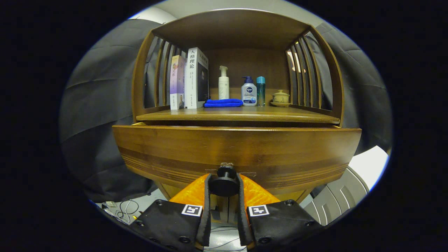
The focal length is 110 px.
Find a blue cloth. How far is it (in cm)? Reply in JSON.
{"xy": [228, 102], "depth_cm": 39.1}
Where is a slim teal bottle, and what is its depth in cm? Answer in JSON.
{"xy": [260, 79], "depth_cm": 39.8}
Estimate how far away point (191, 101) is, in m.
0.355
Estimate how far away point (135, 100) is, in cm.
23.7
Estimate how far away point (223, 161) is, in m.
0.160
